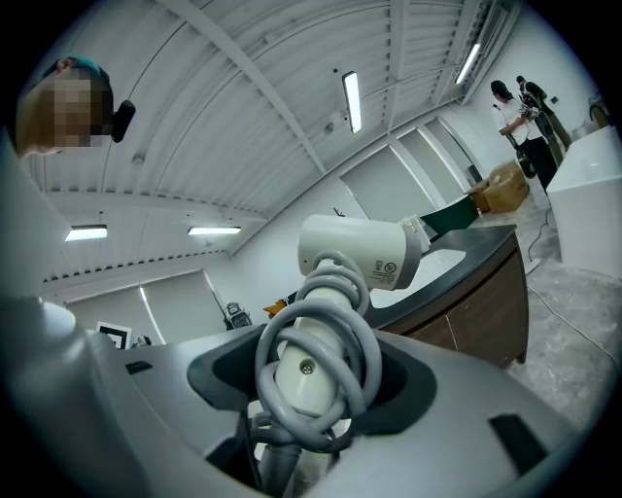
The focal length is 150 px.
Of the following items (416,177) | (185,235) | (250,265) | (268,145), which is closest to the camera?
(268,145)

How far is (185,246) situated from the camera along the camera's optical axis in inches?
106.76

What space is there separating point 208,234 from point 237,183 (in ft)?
5.165

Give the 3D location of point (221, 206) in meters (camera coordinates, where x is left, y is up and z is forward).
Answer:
(1.704, 0.830, 2.443)

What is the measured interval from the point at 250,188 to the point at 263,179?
1.016 feet

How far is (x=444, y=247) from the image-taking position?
2.035 feet

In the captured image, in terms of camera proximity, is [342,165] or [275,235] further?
[275,235]

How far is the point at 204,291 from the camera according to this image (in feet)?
10.578

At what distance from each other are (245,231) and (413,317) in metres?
4.300

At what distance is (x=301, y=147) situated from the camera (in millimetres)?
2310

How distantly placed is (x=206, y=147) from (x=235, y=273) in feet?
12.106

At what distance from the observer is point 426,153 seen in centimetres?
270.8

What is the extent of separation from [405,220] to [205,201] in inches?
152.31

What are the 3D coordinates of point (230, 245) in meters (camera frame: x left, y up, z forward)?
(2.508, 0.158, 4.211)

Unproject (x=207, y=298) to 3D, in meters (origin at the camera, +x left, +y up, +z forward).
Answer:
(2.671, -1.220, 3.201)

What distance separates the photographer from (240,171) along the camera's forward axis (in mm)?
2047

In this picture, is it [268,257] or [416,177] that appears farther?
[268,257]

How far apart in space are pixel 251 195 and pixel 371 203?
2693 millimetres

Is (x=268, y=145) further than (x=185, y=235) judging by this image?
No

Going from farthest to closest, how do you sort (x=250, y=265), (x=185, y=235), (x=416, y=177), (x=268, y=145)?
1. (x=250, y=265)
2. (x=416, y=177)
3. (x=185, y=235)
4. (x=268, y=145)

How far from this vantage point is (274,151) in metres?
2.070

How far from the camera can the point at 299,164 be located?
2.763 metres

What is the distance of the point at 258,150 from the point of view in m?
1.868
